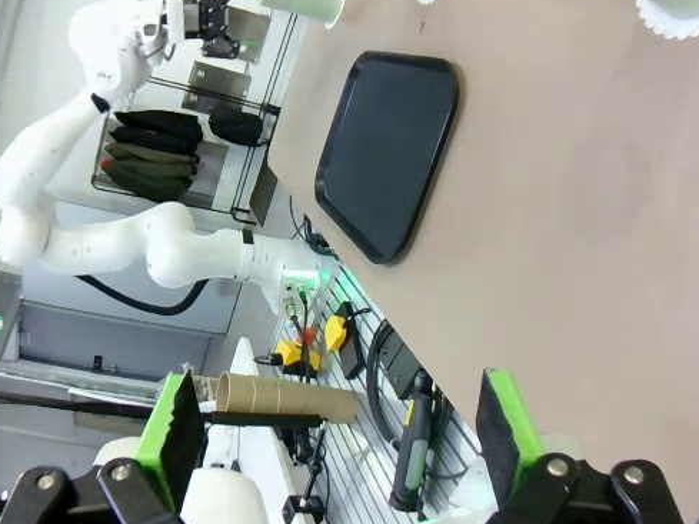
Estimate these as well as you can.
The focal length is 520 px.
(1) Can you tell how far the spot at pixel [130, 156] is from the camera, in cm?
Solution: 389.3 cm
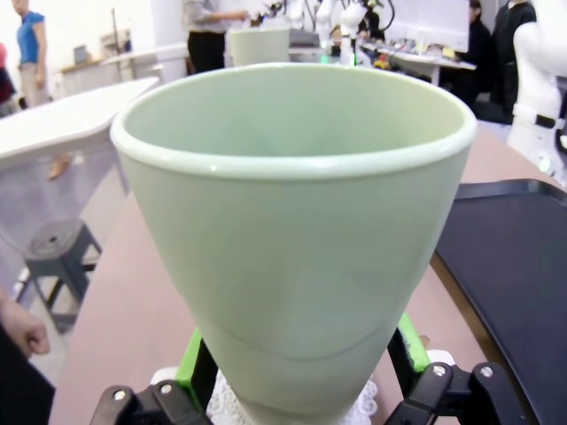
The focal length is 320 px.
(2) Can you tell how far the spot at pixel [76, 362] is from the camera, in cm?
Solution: 17.4 cm
